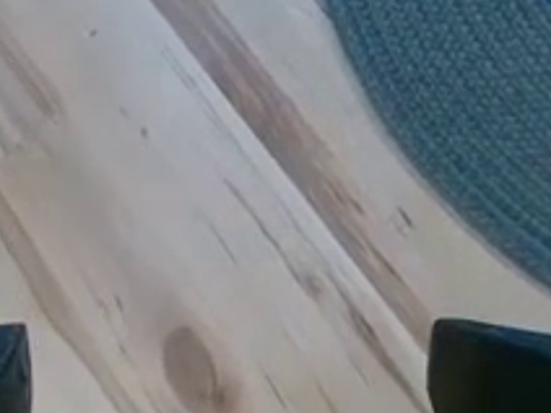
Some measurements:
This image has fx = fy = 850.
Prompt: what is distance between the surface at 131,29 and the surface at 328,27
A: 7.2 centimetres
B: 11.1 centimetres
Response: A: 7.2 centimetres

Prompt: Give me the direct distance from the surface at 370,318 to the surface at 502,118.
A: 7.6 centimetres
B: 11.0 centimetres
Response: A: 7.6 centimetres

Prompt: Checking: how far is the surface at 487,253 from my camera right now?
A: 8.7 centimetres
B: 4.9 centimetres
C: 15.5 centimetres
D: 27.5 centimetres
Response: D: 27.5 centimetres

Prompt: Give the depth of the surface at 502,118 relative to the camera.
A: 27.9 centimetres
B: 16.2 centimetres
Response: A: 27.9 centimetres

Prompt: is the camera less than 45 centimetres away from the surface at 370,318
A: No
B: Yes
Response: B: Yes

